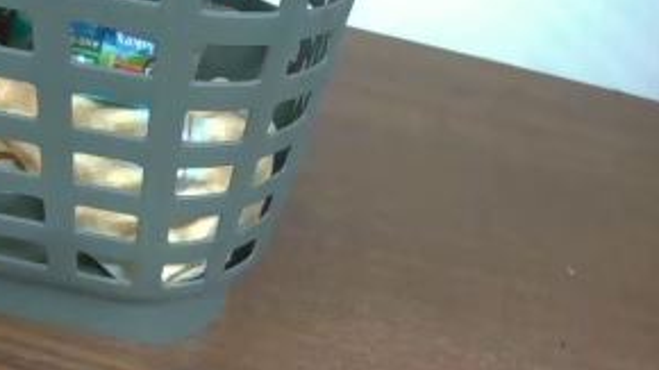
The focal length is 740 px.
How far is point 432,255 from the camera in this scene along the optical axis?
1.288 ft

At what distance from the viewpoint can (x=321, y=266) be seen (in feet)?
1.20

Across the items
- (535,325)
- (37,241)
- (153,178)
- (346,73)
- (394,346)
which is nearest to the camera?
(153,178)

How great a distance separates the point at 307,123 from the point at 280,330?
0.382ft

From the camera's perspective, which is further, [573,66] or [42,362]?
[573,66]

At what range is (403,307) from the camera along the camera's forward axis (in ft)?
1.17

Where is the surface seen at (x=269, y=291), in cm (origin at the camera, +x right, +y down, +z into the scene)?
(-2.9, 5.0, 34.4)

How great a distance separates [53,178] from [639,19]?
20.09 inches

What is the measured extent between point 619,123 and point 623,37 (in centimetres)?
7.8

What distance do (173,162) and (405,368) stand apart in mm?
155

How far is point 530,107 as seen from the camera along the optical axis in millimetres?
563

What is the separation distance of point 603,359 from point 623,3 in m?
0.34

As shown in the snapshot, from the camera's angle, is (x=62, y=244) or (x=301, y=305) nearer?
(x=62, y=244)

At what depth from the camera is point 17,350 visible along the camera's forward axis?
0.929ft

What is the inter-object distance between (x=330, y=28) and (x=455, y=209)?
0.23 m

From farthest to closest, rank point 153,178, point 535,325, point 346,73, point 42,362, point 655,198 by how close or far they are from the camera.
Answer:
point 346,73 > point 655,198 > point 535,325 > point 42,362 > point 153,178

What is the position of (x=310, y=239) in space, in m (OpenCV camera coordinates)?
(-0.010, 0.028, 0.380)

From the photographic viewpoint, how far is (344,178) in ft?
1.42

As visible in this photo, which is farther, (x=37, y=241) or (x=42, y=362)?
(x=42, y=362)

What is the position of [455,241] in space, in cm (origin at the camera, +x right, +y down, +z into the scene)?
(6.9, 3.1, 40.9)

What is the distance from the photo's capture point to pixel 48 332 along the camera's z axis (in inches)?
11.58

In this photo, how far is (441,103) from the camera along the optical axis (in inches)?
21.20

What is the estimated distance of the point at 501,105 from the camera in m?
0.56
